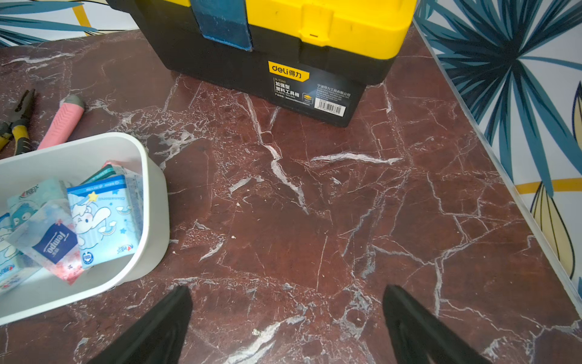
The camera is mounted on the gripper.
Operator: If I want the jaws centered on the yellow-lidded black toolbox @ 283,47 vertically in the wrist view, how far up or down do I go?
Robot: up by 4.2 inches
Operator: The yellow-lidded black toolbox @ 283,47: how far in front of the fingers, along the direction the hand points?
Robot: 7.3 inches
